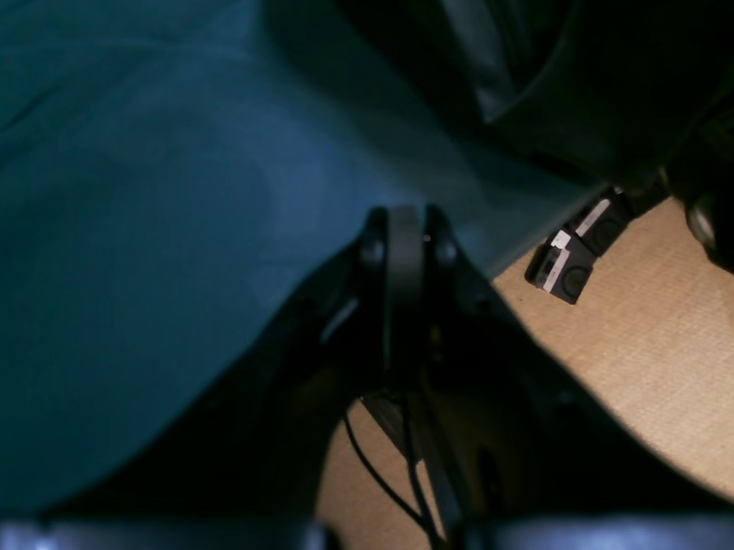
Q1. Please report the distance between the lens and the spot at (379, 501). Measure in millimeters. No need to be exact.
A1. Approximately 961 mm

Q2. Say whether the spot at (345, 297) sits closer to the lens than the spot at (159, 46) does.
A2. Yes

Q3. Distance of the spot at (150, 142) from the lens in millimeters? No need to be exact.
A3. Approximately 210 mm

